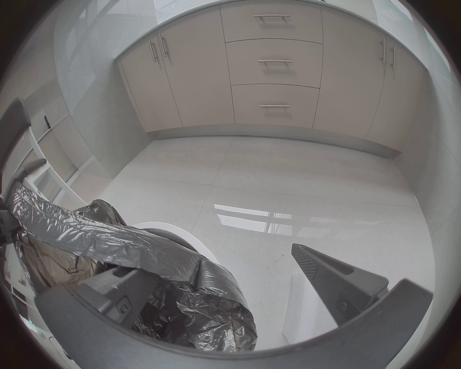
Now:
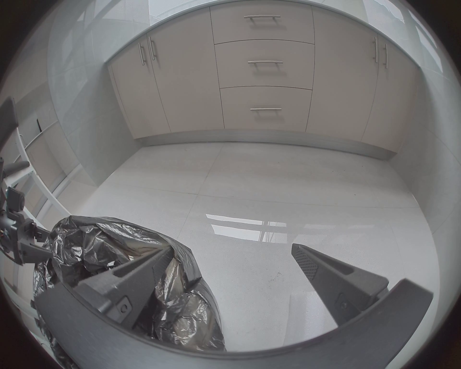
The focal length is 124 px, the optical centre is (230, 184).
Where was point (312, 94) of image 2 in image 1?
[320, 93]
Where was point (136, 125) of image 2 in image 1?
[148, 119]
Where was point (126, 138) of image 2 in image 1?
[139, 132]
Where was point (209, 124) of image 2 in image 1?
[220, 119]
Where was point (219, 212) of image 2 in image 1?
[231, 202]
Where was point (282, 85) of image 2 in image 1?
[291, 83]
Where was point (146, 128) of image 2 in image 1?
[158, 123]
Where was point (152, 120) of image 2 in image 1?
[165, 115]
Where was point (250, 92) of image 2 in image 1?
[260, 89]
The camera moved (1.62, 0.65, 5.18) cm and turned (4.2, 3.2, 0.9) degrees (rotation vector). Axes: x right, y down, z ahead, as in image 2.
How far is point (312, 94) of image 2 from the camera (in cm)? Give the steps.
Match in image 1: (320, 93)
Lens distortion: too large to triangulate
Depth by eye ≈ 43.7 cm
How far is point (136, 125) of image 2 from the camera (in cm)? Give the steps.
Match in image 1: (148, 119)
Lens distortion: too large to triangulate
Depth by eye ≈ 73.9 cm
